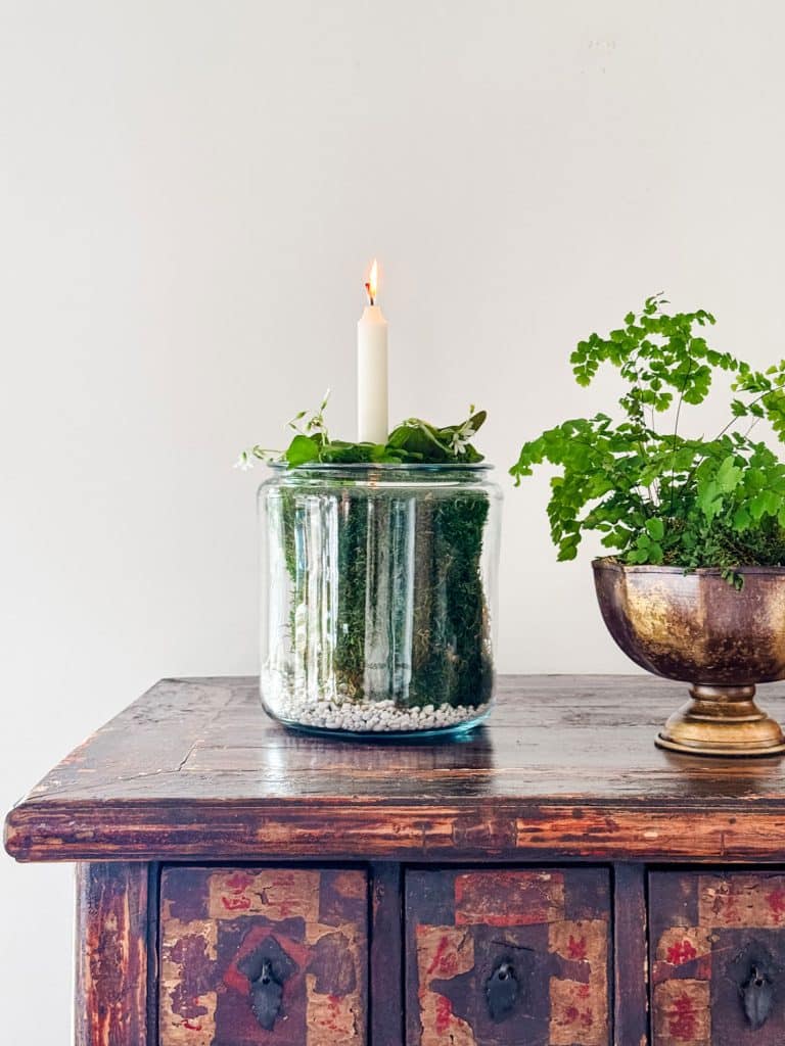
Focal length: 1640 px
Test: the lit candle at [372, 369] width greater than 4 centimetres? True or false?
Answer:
False
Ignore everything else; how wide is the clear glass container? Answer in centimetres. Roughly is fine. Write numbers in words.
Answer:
Seventeen centimetres
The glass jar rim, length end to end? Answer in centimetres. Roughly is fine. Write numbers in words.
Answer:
Seventeen centimetres
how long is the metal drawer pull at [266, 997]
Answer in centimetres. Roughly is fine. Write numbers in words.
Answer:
Five centimetres
